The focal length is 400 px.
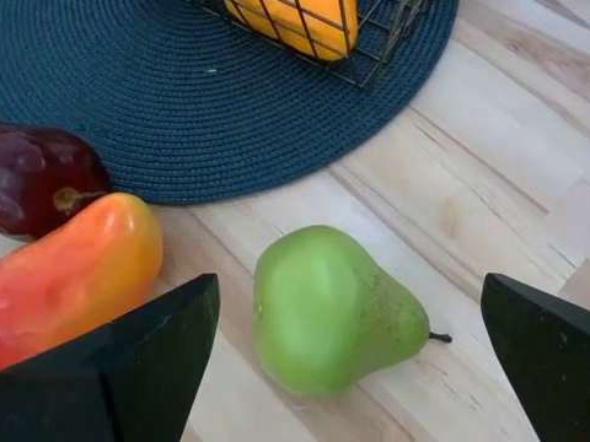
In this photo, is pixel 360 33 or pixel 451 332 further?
pixel 360 33

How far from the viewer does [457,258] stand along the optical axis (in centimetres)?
21.9

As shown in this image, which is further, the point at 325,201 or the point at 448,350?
the point at 325,201

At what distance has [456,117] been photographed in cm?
24.8

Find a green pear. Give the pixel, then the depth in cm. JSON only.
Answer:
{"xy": [330, 311], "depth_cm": 15.7}

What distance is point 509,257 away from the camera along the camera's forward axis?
216 mm

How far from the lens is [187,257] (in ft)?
0.791

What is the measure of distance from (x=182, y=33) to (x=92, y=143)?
10.2cm

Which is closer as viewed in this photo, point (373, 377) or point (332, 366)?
point (332, 366)

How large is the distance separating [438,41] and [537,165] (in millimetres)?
106

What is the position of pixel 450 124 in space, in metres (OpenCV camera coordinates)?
(0.097, -0.060, 0.247)

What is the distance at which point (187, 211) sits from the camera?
0.251m

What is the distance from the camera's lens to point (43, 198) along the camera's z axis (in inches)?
8.34

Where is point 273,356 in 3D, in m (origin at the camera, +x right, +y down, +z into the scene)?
(-0.009, 0.056, 0.165)

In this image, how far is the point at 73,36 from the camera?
1.016ft

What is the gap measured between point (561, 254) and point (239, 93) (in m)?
0.219

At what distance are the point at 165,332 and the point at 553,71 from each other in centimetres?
28.2

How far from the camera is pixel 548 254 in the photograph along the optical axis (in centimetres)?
21.3
